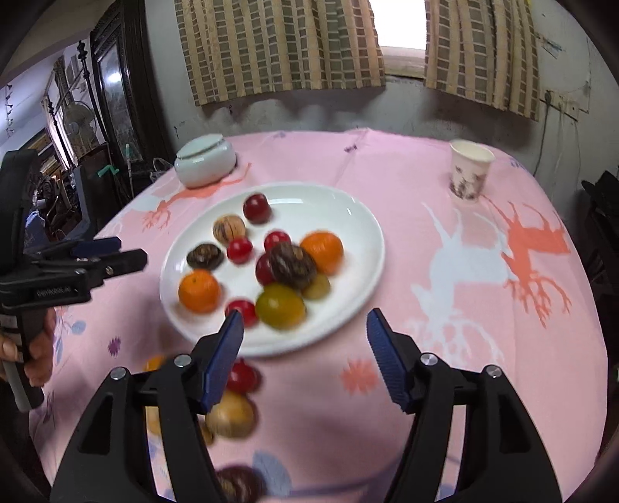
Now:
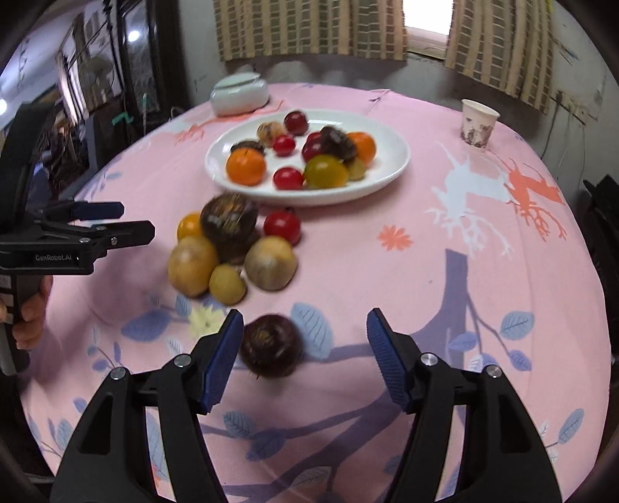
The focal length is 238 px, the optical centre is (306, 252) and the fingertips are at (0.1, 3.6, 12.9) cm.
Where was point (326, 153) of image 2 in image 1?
[278, 282]
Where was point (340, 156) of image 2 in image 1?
[292, 286]
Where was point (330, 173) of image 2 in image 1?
[282, 313]
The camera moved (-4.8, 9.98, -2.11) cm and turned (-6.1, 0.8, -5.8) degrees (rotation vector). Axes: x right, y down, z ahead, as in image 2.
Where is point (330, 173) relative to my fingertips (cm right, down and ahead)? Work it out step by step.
Match in image 1: (282, 313)
Lens distortion: small
Corrected for the turn = (282, 313) rotated by (6.1, -0.8, 5.8) degrees = (275, 284)
Parallax in y = 284 - 173 = 111 px
Pixels from centre = 284 - 252 = 32 px
Depth = (focal length * move down - pixels from centre * move ahead) / parallax = (238 * 9.98 - 32 * (-2.11)) / 111 = (2375.24 - (-67.52)) / 111 = 2442.76 / 111 = 22.0 cm
Right of the camera: about 2.3 cm
Down from the camera: about -7.7 cm
Offset = (right, down, depth) - fingertips = (2.3, -7.7, 22.0) - (0.1, 3.6, 12.9) = (2.2, -11.3, 9.1) cm
Would closing now pinch that exact spot? no
